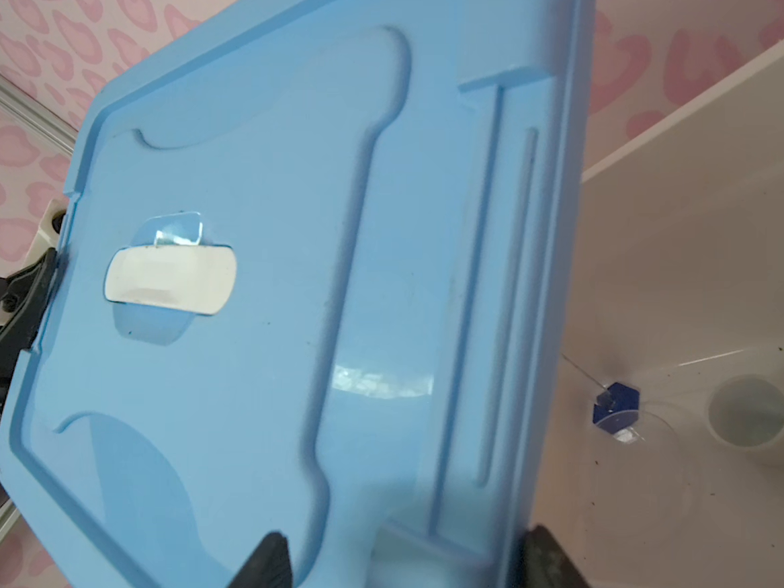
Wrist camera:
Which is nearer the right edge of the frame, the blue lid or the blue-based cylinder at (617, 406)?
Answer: The blue-based cylinder
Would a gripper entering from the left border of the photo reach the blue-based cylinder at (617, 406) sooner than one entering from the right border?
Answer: No
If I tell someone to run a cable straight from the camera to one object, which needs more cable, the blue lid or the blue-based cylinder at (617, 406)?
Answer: The blue-based cylinder
